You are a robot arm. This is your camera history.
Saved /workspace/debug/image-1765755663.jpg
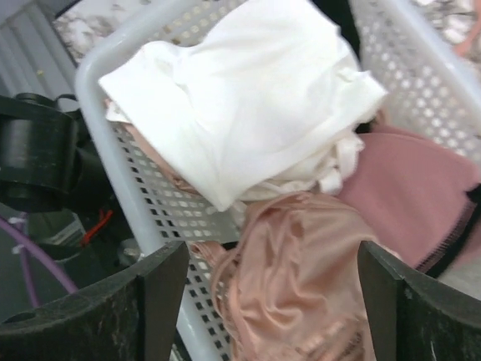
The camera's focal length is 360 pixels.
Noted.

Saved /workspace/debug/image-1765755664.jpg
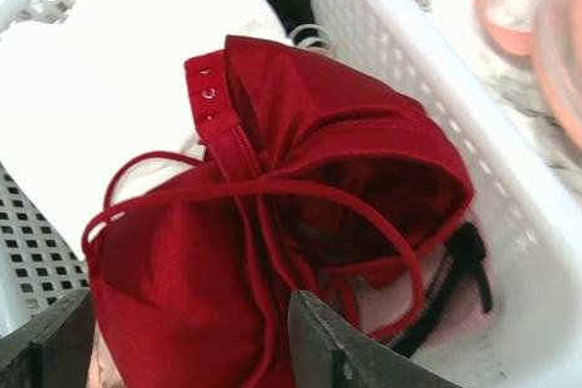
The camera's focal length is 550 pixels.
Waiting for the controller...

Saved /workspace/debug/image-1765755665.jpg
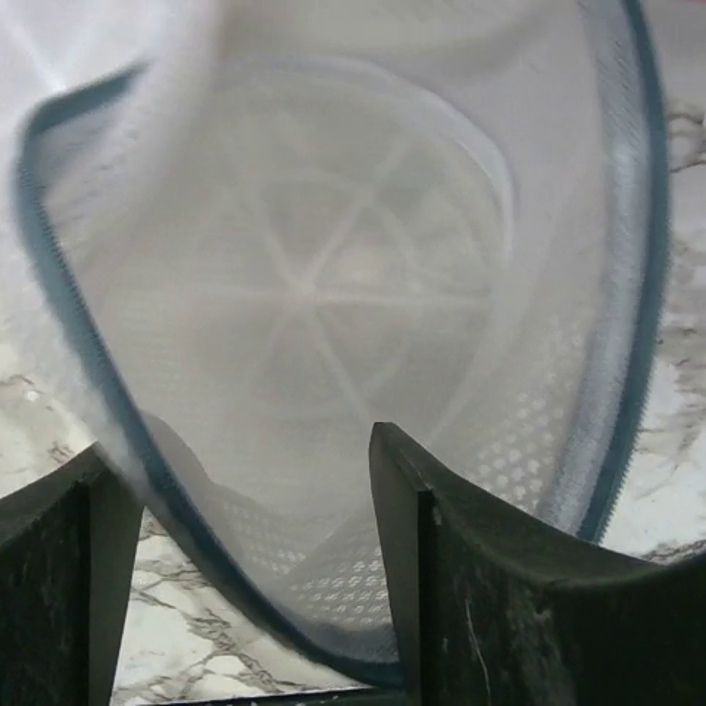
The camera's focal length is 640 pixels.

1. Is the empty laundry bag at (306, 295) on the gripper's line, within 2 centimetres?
No.
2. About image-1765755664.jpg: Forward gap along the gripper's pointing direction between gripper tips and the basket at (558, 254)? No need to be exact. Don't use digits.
Three centimetres.
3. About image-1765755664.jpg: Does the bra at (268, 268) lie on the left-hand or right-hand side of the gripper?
Right.
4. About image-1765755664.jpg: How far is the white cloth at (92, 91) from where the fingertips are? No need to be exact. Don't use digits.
Twenty centimetres.
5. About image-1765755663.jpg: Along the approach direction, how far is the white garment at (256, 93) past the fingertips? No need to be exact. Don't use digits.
Seventeen centimetres.
